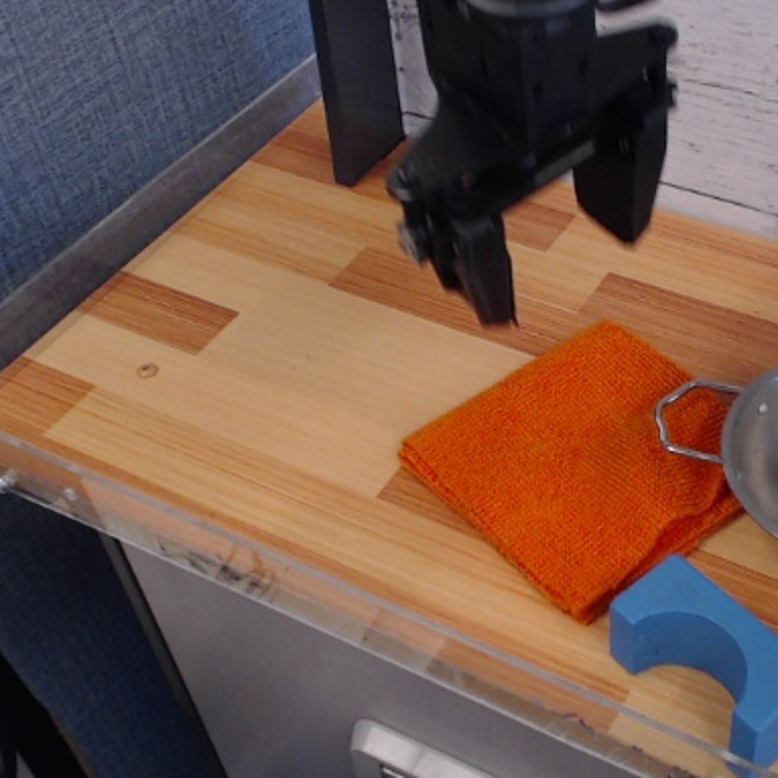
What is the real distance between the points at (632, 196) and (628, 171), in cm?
0.9
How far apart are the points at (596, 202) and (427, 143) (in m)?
0.084
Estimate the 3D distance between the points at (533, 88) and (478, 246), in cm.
4.7
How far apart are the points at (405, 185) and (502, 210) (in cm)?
3.9
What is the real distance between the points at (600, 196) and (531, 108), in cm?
7.6
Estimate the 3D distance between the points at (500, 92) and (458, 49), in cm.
1.9
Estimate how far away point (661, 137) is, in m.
0.376
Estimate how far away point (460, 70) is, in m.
0.345
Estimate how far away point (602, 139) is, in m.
0.372
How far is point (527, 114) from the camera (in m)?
0.333
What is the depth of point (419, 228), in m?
0.344
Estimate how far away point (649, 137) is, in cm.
37.1
